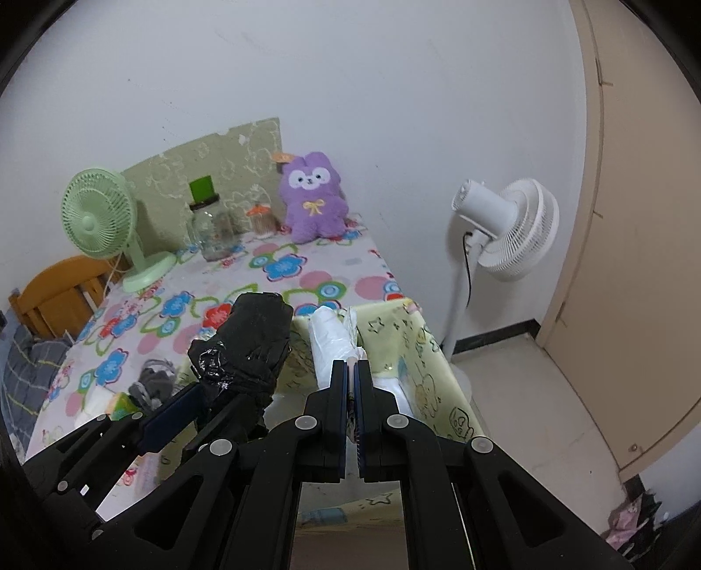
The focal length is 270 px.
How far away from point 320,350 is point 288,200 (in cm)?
49.1

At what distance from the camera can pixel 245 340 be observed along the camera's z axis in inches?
5.71

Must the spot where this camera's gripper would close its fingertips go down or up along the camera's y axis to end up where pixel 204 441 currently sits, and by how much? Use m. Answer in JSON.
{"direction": "down", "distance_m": 0.022}

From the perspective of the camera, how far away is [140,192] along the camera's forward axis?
0.54 meters

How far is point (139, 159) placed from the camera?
1.589 ft

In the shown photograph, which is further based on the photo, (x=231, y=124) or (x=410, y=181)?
(x=410, y=181)

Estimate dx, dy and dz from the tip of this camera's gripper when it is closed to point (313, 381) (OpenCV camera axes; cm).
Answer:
(-3.4, 4.1, 12.1)

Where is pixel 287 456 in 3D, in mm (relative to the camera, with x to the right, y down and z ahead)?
(-16, 42, 63)

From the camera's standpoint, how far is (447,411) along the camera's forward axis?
0.15 metres

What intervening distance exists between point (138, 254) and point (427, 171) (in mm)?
796

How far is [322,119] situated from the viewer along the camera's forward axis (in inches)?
21.32

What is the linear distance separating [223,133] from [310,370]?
607 mm

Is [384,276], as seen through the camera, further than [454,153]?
No

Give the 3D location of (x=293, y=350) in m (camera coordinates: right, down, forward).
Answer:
(-0.047, 0.043, 0.225)

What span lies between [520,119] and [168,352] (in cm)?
104.5

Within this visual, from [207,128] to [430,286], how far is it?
0.83m

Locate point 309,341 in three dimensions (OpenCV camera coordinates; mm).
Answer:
(-33, 34, 223)

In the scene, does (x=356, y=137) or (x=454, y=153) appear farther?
(x=454, y=153)

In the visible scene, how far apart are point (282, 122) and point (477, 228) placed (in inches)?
21.50

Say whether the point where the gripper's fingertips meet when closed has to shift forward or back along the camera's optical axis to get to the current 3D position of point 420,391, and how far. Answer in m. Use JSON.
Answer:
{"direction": "forward", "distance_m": 0.068}

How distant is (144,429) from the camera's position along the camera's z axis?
0.09 metres

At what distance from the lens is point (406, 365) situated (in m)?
0.23

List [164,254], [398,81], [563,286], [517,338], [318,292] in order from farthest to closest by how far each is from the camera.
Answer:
[517,338] → [563,286] → [164,254] → [398,81] → [318,292]

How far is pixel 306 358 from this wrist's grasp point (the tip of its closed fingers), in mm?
111

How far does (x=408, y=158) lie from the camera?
0.63m

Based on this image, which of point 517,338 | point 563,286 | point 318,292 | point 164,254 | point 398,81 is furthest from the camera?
point 517,338

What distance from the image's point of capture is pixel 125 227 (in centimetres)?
41.3
